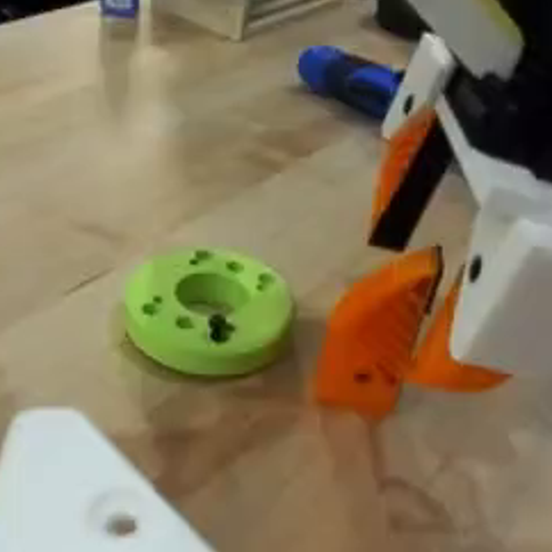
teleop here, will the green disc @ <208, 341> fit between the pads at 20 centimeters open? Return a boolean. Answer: true
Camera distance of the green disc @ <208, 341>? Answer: roughly 40.0 centimeters
